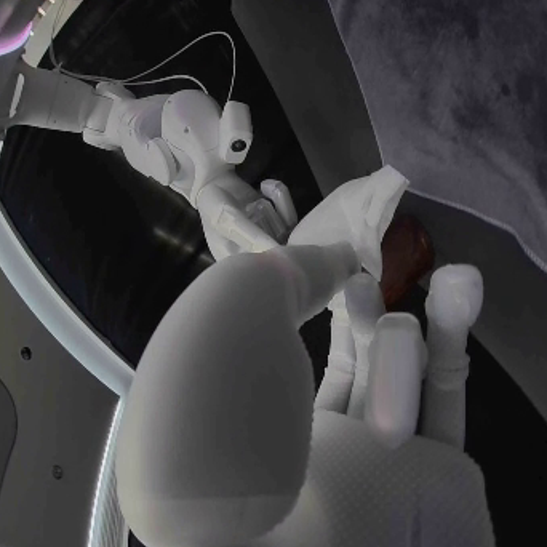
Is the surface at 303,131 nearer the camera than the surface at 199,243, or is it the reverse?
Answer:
surface at 303,131
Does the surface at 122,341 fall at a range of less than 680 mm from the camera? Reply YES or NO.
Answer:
NO
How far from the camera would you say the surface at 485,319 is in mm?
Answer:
186
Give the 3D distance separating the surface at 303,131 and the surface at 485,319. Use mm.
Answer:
521
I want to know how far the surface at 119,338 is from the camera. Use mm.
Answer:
1234
